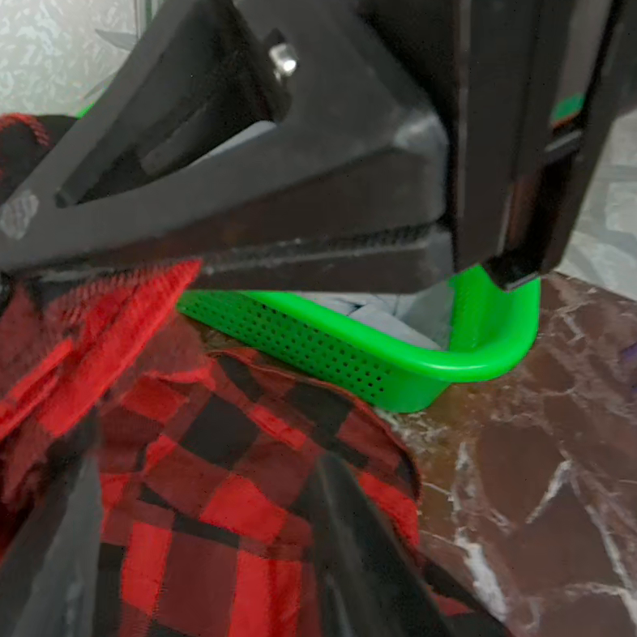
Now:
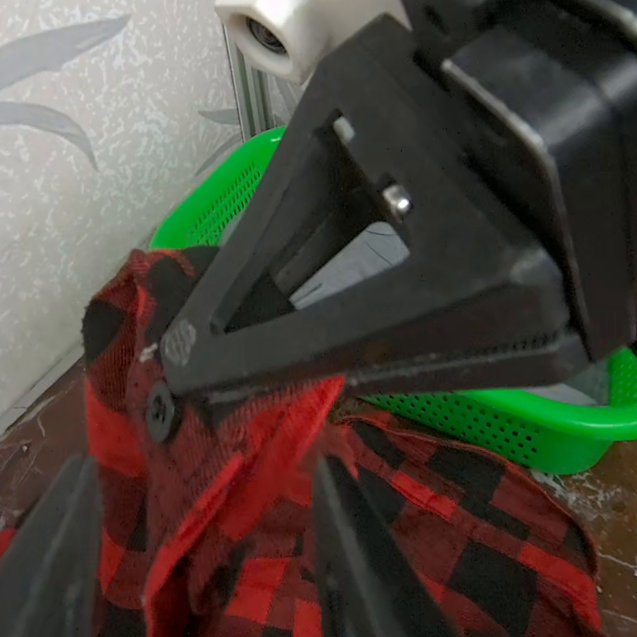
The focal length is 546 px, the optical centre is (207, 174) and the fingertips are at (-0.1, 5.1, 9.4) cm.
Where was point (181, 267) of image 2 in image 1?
[34, 134]
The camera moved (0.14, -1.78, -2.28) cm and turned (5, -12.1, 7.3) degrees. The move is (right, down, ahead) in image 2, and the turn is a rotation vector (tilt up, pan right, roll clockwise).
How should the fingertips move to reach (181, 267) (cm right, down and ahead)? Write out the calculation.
Match in image 1: (34, 134)
Lens distortion: small, but non-square pixels can throw off triangulation
Estimated depth ~ 13.9 cm
Right of the camera ~ -0.7 cm
Down from the camera ~ 2.2 cm
From the fingertips = (right, down, depth) - fingertips = (-0.7, 2.2, 13.9) - (-0.1, 5.1, 9.4) = (-0.6, -2.9, 4.5) cm
Is that point where the fingertips would close? no
